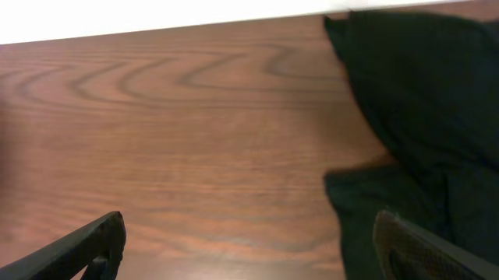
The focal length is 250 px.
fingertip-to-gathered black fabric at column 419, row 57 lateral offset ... right: 8.8 inches
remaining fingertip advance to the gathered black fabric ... 10.6 inches
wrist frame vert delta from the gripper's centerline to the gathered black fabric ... up: 1.3 inches
